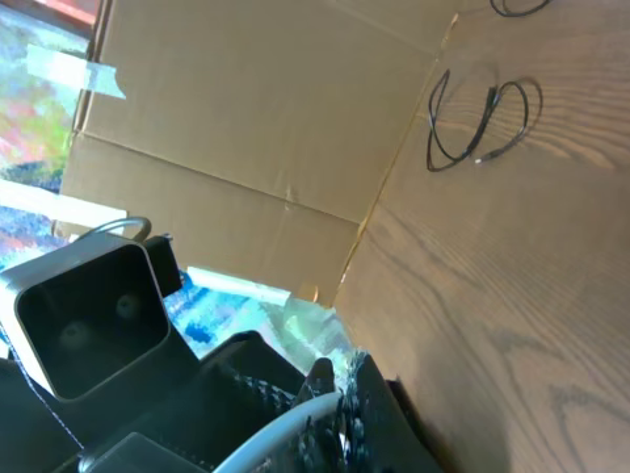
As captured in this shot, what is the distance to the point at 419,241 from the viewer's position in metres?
0.707

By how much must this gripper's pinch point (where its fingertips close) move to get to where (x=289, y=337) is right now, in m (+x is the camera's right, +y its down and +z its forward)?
(-0.064, 0.206, 0.932)

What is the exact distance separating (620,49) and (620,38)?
1.4cm

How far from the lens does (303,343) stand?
3.417 feet

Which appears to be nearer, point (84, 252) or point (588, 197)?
point (84, 252)

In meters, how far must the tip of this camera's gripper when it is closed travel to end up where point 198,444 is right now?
0.081

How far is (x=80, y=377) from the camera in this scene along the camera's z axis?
14.3cm

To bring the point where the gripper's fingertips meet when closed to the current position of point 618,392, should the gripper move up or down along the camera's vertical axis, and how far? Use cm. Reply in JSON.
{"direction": "down", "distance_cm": 9.4}

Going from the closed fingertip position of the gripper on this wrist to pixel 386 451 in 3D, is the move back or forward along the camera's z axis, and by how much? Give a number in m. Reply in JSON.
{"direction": "back", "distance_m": 0.040}

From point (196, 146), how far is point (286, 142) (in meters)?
0.176

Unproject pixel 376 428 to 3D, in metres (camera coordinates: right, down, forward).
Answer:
(0.009, 0.027, 0.061)

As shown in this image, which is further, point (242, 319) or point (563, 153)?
point (242, 319)

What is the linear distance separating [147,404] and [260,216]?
0.747 meters

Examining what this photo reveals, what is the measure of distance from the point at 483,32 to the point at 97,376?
0.771 m

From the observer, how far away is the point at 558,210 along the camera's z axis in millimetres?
451

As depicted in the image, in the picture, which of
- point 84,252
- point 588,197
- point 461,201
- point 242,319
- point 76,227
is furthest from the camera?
point 242,319

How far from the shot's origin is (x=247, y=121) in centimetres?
83.1

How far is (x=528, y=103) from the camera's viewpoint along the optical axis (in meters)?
0.548

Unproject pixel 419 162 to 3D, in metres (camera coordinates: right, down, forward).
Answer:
(0.196, -0.139, 0.789)

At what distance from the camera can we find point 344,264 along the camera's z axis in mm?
974

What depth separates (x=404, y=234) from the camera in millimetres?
763

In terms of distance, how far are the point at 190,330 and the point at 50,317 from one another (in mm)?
889

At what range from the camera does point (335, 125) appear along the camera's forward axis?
33.80 inches

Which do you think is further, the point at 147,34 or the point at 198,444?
the point at 147,34

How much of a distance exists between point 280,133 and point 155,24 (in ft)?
0.939

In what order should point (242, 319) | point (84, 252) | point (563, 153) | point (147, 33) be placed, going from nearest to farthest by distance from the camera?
point (84, 252)
point (563, 153)
point (147, 33)
point (242, 319)

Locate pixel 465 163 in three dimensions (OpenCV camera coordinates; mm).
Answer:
(232, -112, 646)
